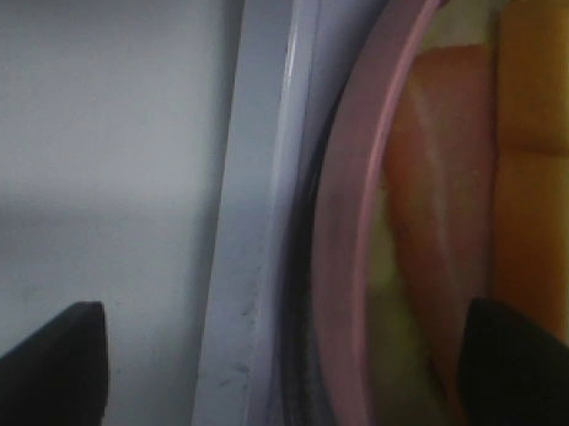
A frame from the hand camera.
The depth at the sandwich at (531, 161) is 6 in.
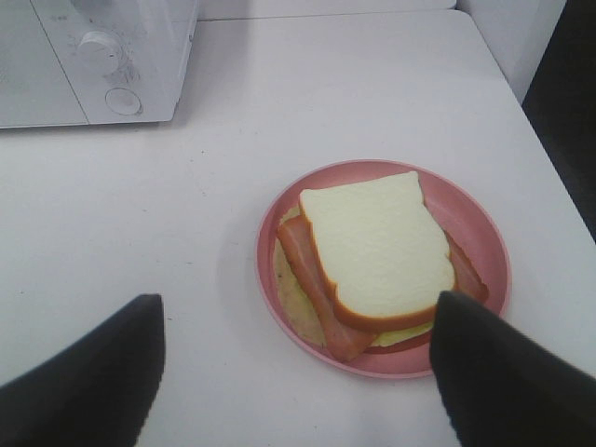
The depth at the sandwich at (377, 250) is 14 in.
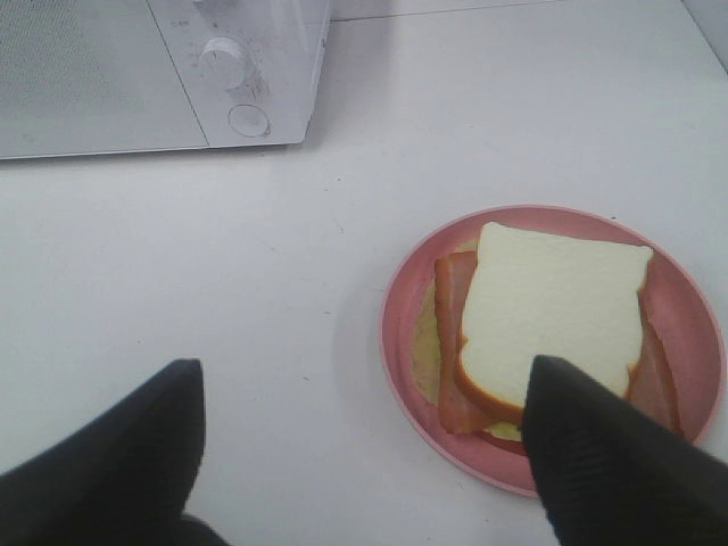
The depth at the round pink plate at (683, 296) is 15 in.
